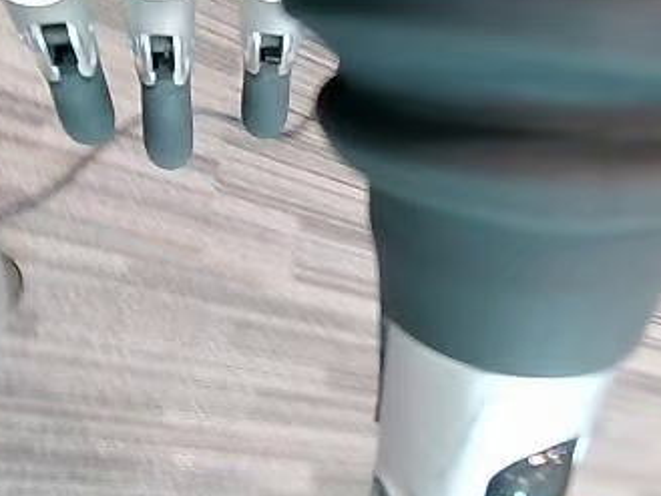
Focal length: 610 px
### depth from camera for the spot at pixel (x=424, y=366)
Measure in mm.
Approx. 73 millimeters.

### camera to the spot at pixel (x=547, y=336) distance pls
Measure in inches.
Approx. 2.6 inches.

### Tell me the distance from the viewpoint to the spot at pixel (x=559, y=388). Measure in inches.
Approx. 2.8 inches.

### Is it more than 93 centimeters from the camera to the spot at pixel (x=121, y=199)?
No.

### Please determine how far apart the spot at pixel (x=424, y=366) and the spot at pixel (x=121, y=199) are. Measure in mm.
Approx. 591 millimeters.

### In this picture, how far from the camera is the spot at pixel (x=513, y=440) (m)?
Approx. 0.075 meters.

